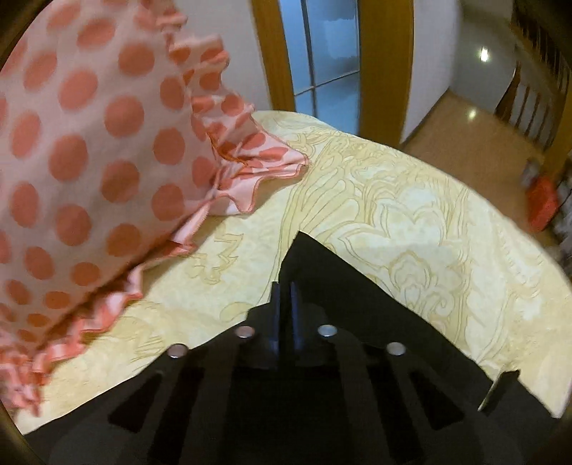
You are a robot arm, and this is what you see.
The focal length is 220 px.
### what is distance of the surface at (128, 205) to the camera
0.143 metres

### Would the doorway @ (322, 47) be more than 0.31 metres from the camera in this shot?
Yes

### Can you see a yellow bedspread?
Yes

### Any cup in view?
No

